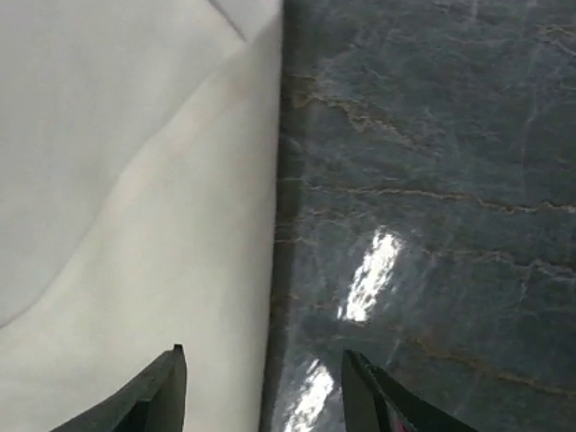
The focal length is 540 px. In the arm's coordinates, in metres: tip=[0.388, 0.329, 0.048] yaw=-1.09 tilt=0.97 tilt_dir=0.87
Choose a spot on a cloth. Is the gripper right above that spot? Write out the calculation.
Cloth: pixel (55, 155)
Going straight down, the gripper lands at: (313, 353)
Gap right in the image ≈ -0.123 m
Gap up in the image ≈ 0.081 m
Image right, in the arm's axes = (cos(yaw), sin(yaw)) = (cos(-1.09), sin(-1.09)) = (0.462, -0.887)
Image up, in the arm's axes = (-sin(yaw), cos(yaw)) = (0.887, 0.462)
Move = gap right * image right + gap up * image up = -0.123 * (0.462, -0.887) + 0.081 * (0.887, 0.462) = (0.015, 0.147) m
New position = tip + move = (0.388, 0.329) + (0.015, 0.147) = (0.403, 0.476) m
Length of the move = sqrt(0.015^2 + 0.147^2) = 0.148 m
Lined up (within 0.02 m)? 0.148 >= 0.02, so no
